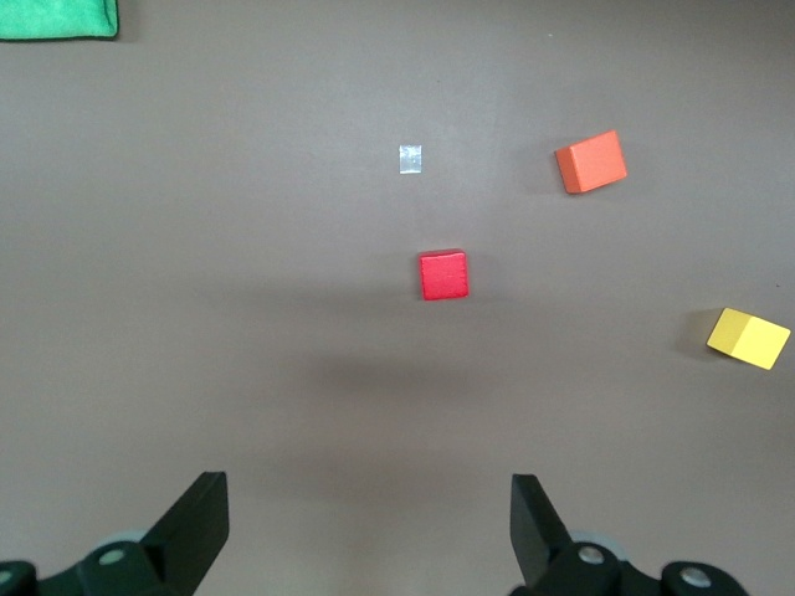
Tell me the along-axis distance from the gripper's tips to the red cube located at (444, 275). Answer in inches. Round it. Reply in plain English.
Along the gripper's pointing direction, the red cube located at (444, 275) lies ahead of the fingertips by 14 in.
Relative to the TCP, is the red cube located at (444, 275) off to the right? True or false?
True.
